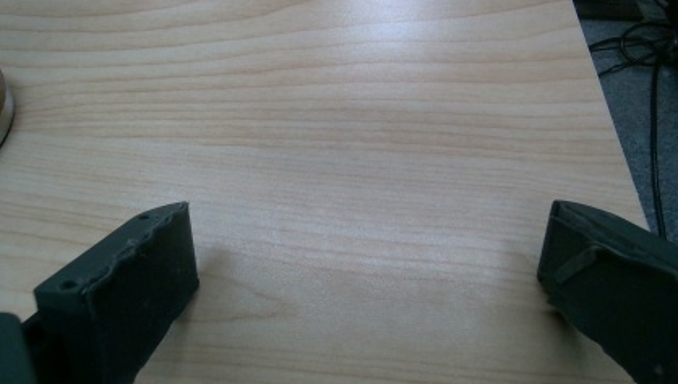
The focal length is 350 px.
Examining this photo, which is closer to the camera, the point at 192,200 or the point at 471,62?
the point at 192,200

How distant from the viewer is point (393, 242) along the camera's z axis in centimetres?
10.2

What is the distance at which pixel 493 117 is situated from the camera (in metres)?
0.122

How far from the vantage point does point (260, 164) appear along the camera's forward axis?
0.373ft

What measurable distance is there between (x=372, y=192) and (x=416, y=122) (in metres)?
0.031

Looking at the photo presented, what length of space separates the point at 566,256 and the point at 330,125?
3.06 inches

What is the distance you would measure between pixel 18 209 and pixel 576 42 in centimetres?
20.4

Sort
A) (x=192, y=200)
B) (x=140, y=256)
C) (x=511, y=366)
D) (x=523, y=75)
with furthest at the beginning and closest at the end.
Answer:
(x=523, y=75) > (x=192, y=200) > (x=511, y=366) > (x=140, y=256)

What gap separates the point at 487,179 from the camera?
111 millimetres

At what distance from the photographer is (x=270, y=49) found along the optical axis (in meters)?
0.137

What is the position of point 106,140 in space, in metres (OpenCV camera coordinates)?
(-0.079, -0.018, 0.118)

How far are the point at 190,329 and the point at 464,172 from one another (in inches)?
3.60

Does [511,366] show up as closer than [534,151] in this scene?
Yes

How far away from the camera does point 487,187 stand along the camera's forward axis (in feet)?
0.360

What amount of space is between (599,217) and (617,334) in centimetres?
2.2

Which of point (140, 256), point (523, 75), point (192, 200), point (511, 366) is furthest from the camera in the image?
point (523, 75)

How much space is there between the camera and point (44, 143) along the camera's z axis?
4.62 inches

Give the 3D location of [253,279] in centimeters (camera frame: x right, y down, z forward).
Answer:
(-2.3, 2.4, 9.7)

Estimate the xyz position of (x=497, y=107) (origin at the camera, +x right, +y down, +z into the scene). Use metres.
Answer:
(0.056, -0.030, 0.124)

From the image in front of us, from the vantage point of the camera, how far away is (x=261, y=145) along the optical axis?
11.7cm

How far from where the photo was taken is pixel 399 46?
0.451 ft

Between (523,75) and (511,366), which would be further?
(523,75)
